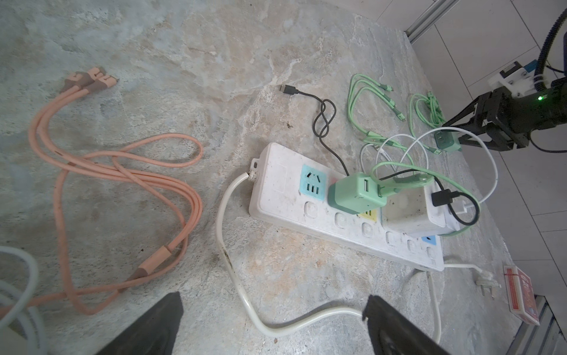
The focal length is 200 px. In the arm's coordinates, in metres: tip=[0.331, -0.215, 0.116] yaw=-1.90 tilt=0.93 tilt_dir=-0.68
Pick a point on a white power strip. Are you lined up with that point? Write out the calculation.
White power strip: at (286, 203)
Where the gripper would land, going straight down: (222, 289)
Error right in the image ≈ 0.052 m
Error up in the image ≈ 0.075 m
Image right, in the arm's axes = (cos(yaw), sin(yaw)) = (cos(-1.90), sin(-1.90)) = (-0.323, -0.946)
Image up, in the arm's axes = (-sin(yaw), cos(yaw)) = (0.946, -0.323)
Move = error right * image right + error up * image up = 0.052 * (-0.323, -0.946) + 0.075 * (0.946, -0.323) = (0.054, -0.073) m
Target = tip + move = (0.331, -0.215) + (0.054, -0.073) = (0.385, -0.288) m
Length of the move = sqrt(0.054^2 + (-0.073)^2) = 0.091 m
Lined up (within 0.02 m)? 0.091 >= 0.02, so no
